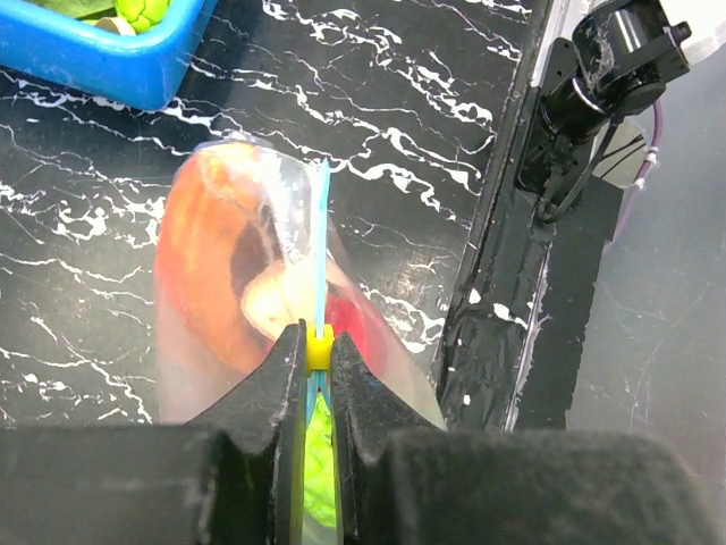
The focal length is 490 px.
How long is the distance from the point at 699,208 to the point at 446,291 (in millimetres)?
312

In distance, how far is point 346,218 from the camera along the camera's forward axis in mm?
457

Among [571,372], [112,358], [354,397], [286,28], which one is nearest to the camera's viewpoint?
[354,397]

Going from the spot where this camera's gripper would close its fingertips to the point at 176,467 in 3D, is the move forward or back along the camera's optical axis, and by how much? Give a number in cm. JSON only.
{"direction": "back", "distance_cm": 11.3}

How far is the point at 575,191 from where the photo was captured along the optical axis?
0.505 metres

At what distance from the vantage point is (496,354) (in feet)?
1.489

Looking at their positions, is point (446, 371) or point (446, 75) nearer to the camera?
point (446, 371)

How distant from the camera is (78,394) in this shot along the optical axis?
1.197 ft

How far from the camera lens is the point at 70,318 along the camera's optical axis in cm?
37.8

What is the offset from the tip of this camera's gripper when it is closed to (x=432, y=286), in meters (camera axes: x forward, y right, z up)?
(0.308, 0.077, 0.007)

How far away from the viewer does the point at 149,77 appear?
14.35 inches

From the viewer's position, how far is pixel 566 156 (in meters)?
0.514

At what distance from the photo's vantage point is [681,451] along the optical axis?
0.471m

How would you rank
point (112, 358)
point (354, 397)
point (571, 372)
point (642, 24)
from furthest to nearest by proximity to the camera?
point (571, 372), point (642, 24), point (112, 358), point (354, 397)

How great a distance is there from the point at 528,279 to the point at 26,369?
1.449 ft

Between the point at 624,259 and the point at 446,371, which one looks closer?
the point at 446,371

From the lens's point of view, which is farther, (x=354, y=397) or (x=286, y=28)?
(x=286, y=28)

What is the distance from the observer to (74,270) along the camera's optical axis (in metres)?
0.388

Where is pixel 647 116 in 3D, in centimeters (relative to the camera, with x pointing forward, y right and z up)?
(56.5, 31.4, 17.3)

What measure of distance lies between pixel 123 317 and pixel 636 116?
22.35 inches

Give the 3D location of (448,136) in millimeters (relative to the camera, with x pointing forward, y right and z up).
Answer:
(505, 86, 137)

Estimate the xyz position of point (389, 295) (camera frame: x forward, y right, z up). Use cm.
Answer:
(44.5, 2.3, -2.1)

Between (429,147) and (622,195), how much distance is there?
0.212 m

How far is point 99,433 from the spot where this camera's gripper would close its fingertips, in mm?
116

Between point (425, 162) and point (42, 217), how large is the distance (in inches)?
13.84

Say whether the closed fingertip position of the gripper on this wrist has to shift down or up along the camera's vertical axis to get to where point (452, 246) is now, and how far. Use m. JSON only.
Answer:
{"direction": "up", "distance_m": 0.044}

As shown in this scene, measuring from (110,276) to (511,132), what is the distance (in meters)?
0.413
